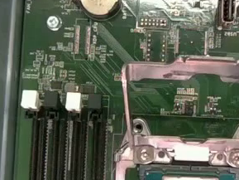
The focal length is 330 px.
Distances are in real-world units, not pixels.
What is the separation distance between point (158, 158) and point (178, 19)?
0.07 meters

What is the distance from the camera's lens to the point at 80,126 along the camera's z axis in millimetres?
172

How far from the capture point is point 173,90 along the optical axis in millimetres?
170

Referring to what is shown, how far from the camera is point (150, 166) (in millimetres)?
165

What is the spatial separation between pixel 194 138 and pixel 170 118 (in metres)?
0.02

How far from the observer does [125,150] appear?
170 mm

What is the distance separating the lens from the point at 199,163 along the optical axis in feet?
0.53

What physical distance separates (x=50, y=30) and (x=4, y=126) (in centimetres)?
5.4

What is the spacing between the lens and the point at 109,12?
17.1cm

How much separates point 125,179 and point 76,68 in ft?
0.20

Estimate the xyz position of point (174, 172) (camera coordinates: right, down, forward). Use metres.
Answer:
(0.027, 0.041, 0.163)

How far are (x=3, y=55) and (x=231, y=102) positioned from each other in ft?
0.38

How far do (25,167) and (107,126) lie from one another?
0.05 metres

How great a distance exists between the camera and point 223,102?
0.545 feet

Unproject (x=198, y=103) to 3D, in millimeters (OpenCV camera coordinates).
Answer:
(41, 7, 168)

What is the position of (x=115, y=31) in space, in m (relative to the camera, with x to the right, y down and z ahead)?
(-0.002, -0.030, 0.175)

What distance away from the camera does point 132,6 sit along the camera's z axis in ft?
0.57

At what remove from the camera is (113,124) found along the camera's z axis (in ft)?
0.57
